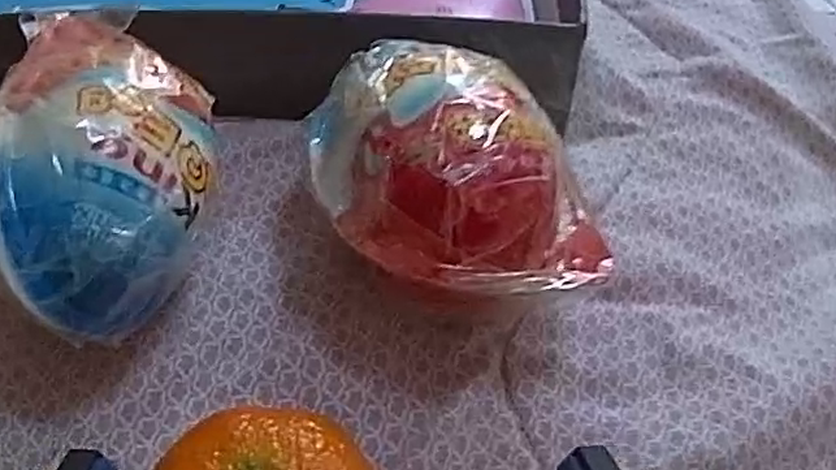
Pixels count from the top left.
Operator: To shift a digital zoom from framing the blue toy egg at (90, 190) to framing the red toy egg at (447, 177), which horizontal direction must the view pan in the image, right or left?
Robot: Right.
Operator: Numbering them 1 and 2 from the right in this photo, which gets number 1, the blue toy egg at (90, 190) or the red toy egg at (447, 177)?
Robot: The red toy egg.
